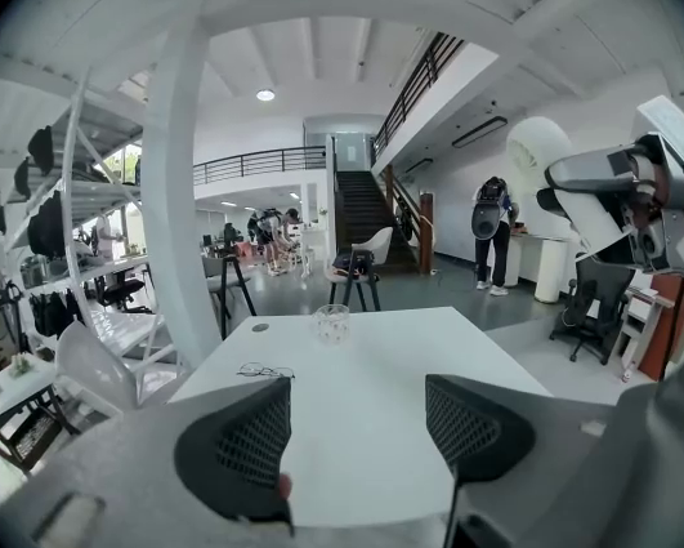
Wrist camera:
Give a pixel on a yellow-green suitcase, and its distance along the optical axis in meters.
not visible
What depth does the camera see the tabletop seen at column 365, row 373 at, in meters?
0.4 meters
